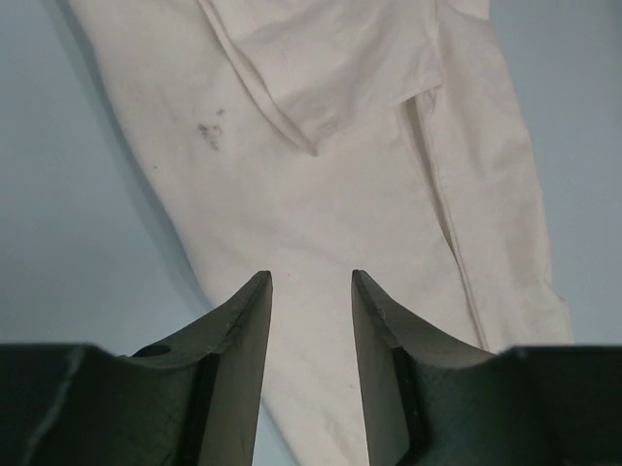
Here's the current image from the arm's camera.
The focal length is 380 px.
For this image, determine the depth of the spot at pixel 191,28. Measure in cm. 19.6 centimeters, roughly.
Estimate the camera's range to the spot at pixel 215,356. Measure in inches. The camera is 2.7 inches from the spot at pixel 215,356.
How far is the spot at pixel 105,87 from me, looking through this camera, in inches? Its depth is about 7.4 inches.
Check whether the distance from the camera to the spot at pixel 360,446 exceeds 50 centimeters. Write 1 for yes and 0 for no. 0
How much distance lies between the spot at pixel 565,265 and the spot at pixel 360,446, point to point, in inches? I'd say 8.2 inches.
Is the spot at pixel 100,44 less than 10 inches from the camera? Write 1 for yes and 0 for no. 1
